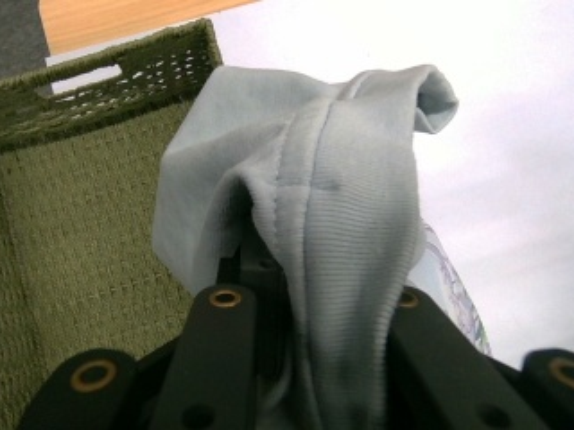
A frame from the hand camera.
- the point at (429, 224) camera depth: 17.3 inches.
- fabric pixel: (334, 224)
